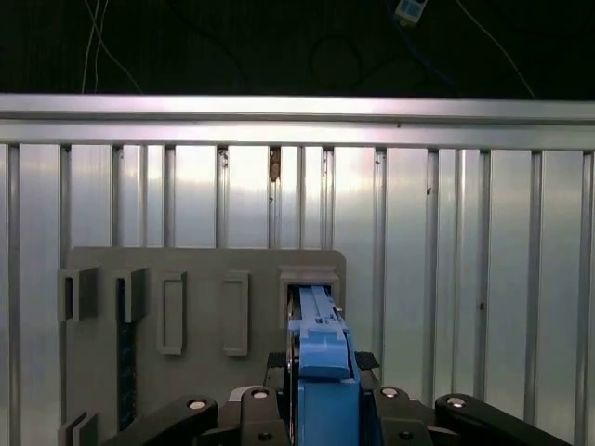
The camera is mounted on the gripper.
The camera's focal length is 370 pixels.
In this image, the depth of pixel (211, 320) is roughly 27.1 cm.
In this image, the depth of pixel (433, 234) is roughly 28.1 cm.
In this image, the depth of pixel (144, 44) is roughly 109.6 cm.
